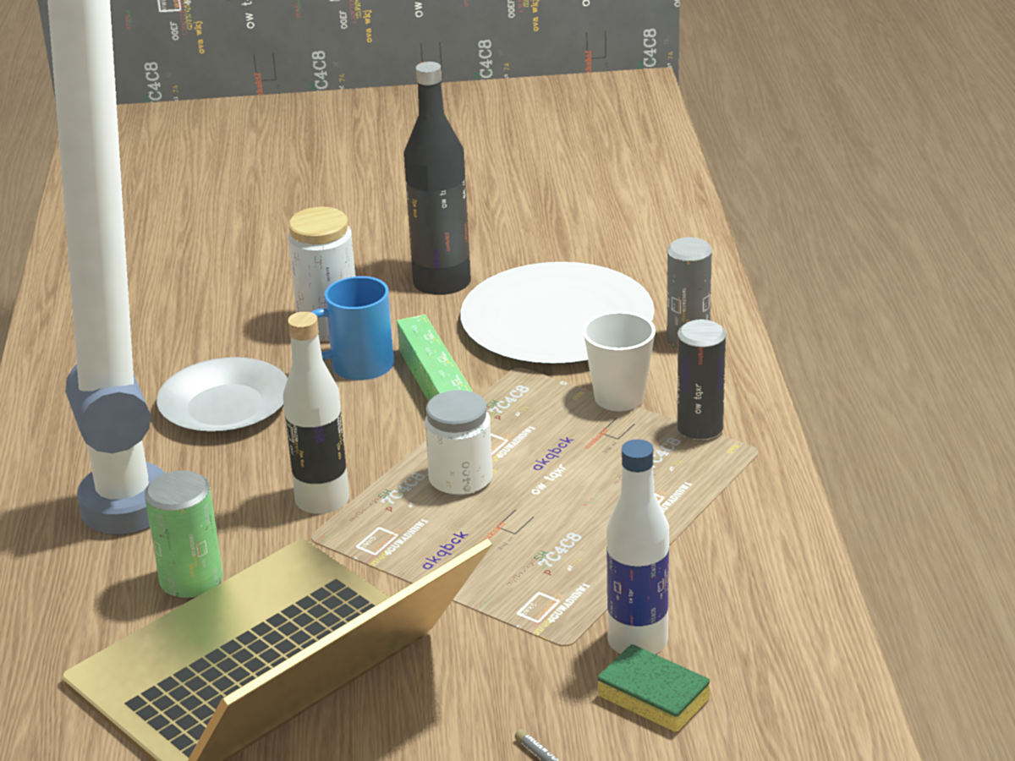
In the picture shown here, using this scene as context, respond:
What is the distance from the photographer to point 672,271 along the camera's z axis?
236.6cm

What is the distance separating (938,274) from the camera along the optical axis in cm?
384.0

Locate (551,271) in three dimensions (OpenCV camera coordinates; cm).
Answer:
(5.6, -14.1, 256.3)

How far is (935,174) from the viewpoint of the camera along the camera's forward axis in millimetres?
4184

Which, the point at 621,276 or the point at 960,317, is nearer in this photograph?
the point at 621,276

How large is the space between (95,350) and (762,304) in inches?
76.82

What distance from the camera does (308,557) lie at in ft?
6.851

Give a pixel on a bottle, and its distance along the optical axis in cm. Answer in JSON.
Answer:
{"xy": [314, 423], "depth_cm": 210.6}

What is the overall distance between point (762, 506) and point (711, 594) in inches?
6.29

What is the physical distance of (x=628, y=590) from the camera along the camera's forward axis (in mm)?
1911

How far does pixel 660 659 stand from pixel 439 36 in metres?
1.413

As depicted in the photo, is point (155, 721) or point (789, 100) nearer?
point (155, 721)

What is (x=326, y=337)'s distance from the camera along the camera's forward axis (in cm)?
245.9

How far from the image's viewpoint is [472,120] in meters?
2.978

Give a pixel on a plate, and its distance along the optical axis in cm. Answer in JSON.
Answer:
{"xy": [222, 394], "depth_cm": 237.0}

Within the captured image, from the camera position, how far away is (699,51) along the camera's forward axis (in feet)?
15.603

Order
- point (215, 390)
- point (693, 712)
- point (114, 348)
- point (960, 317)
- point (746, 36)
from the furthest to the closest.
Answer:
point (746, 36), point (960, 317), point (215, 390), point (114, 348), point (693, 712)

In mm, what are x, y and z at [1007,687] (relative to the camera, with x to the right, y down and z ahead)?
(720, 443, 2860)

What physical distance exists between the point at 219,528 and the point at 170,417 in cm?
20.7
